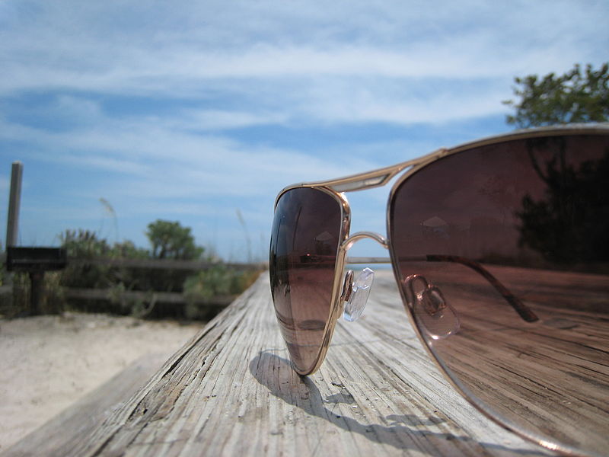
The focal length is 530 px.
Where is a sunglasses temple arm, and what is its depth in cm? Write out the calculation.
Pixel: (492, 281)
Edges: (429, 254), (538, 317)
Size in pixels = √((538 − 429)² + (317 − 254)²) = 126 px
Actual size ≈ 4.5 cm
Distance from the camera = focal length × actual size ÷ size in pixels = 530 × 4.5 ÷ 126 = 18.9 cm
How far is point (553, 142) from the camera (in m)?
0.177
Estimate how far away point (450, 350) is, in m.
0.191
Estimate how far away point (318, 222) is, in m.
0.219
